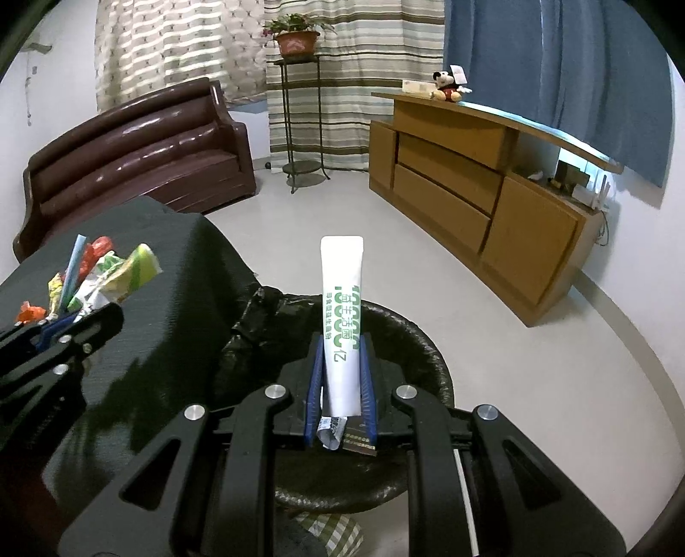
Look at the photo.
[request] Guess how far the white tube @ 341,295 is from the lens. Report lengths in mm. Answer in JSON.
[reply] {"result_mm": 117}
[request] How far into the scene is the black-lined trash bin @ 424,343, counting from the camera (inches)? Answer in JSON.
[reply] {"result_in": 10.6}
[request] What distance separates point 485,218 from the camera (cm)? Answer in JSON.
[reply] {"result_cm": 88.4}
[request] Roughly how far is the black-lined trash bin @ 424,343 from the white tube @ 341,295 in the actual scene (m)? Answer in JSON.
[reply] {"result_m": 0.186}
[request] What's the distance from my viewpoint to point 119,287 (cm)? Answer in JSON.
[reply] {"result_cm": 10.9}
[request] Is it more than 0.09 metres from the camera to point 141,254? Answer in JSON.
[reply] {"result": true}
